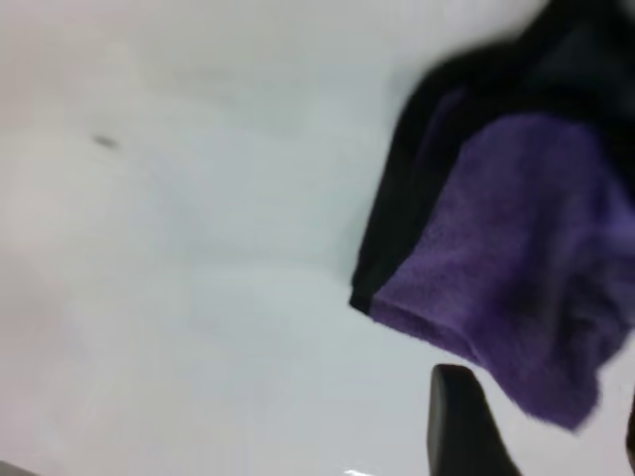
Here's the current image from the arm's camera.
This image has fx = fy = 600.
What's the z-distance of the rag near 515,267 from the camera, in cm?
20.7 cm
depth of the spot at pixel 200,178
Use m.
0.235 m
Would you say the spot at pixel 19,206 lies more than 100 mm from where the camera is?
Yep
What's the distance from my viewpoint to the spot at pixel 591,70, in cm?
16.3 cm
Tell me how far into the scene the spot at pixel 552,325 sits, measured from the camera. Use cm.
21.5 cm
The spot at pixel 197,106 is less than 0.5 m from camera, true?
Yep
